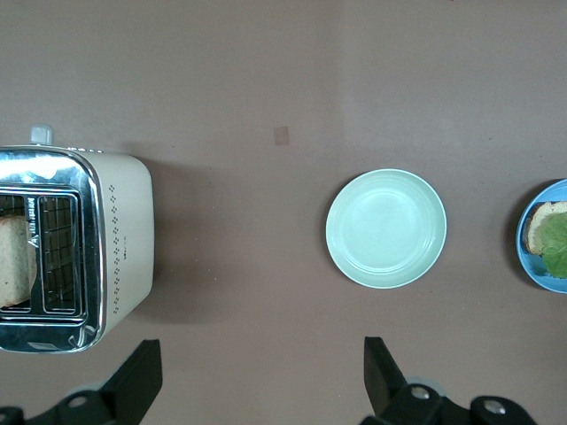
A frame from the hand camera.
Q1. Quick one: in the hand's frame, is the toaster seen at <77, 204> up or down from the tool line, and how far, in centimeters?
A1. The gripper's vertical error to the toaster seen at <77, 204>, expressed in its own frame, is 5.6 cm up.

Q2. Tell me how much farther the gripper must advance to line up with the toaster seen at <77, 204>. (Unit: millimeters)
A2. 228 mm ahead.

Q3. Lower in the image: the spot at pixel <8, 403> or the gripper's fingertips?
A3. In the image, the spot at pixel <8, 403> appears lower than the gripper's fingertips.

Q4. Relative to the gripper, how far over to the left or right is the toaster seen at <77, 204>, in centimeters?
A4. Roughly 22.7 cm left for the toaster seen at <77, 204>.

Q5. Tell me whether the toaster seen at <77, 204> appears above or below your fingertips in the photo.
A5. The toaster seen at <77, 204> appears above the fingertips in the photo.

